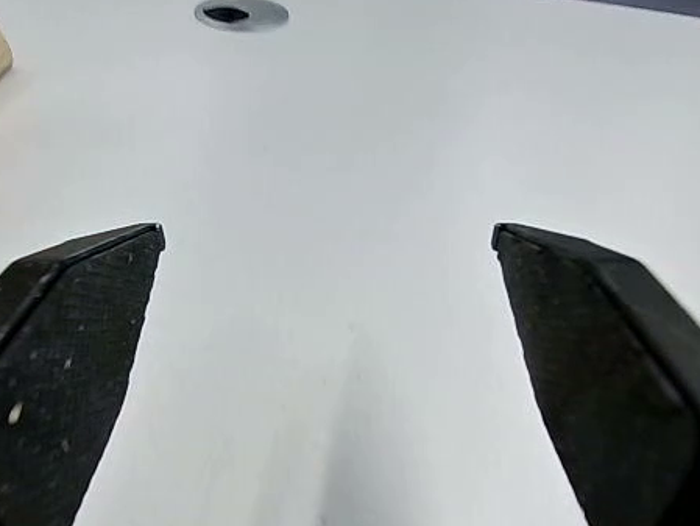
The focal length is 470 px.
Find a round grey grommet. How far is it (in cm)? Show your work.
Pixel: (229, 14)
Endpoints: (195, 14), (287, 14)
Span in pixels = 287 - 195 = 92 px
True span ≈ 5.8 cm
Depth = focal length * true span / span in pixels = 470 * 5.8 / 92 = 29.6 cm
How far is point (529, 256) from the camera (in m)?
0.086
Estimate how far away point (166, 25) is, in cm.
28.2
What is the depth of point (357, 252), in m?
0.160
